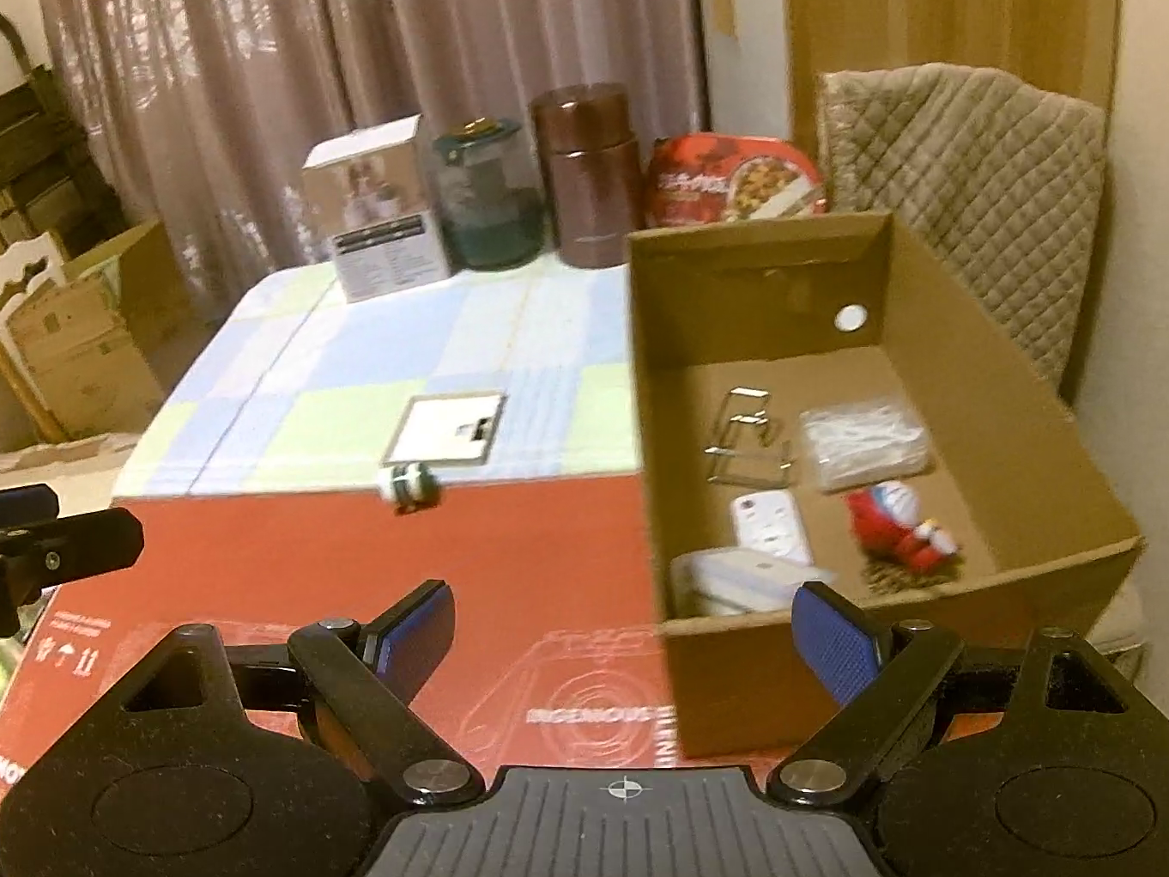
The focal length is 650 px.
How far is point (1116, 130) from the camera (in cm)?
63.4
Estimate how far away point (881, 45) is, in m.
0.617
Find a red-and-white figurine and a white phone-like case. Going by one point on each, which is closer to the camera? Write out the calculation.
Red-and-white figurine: pixel (899, 530), depth ~ 34.3 cm
White phone-like case: pixel (769, 525), depth ~ 39.1 cm
Compare the depths: 34.3 < 39.1
Closer to the camera: red-and-white figurine
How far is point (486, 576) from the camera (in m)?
0.407
